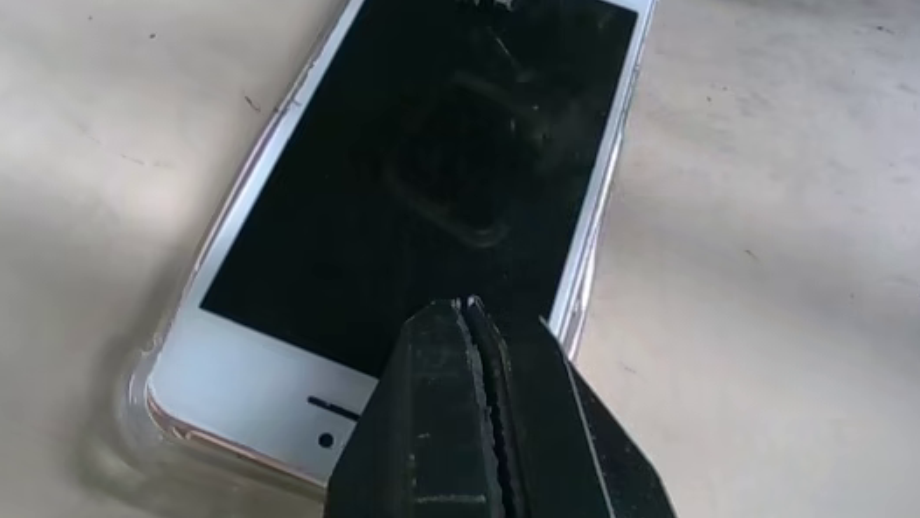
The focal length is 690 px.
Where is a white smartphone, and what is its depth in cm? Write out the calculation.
Location: (432, 161)
Edge pixels: (263, 136), (591, 272)
Span in the image = √((591 - 263)² + (272 - 136)²) = 355 px
Actual span ≈ 6.2 cm
Distance from the camera = focal length · actual span / span in the image = 690 · 6.2 / 355 = 12.1 cm
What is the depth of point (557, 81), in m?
0.134
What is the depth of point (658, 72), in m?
0.144
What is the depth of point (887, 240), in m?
0.134
